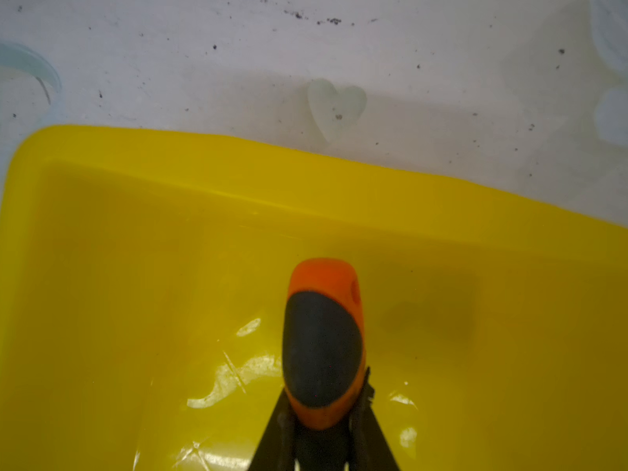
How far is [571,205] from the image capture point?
0.135 metres

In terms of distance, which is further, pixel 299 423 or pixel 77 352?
pixel 77 352

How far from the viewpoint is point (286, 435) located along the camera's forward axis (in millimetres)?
63

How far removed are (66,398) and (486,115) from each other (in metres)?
0.218

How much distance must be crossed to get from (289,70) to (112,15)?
110 millimetres

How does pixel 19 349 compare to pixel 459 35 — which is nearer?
pixel 19 349

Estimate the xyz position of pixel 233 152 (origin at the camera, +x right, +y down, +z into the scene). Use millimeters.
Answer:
(-22, -22, 75)

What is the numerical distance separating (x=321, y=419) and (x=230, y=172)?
0.223ft

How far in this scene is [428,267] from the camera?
13.3 cm

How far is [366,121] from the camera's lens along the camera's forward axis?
0.480 ft

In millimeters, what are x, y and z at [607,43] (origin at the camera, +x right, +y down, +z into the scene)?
(157, -96, 139)

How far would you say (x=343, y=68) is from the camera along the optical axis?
5.88 inches

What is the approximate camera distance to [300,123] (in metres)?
0.149

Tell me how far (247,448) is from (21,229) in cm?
13.1

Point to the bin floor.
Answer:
[136, 305]

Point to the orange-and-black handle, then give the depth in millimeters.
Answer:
[322, 346], 70 millimeters

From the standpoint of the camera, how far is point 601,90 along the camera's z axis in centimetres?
13.7

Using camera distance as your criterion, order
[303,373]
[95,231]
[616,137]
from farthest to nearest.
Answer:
[616,137] → [95,231] → [303,373]

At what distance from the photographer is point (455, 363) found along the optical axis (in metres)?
0.130
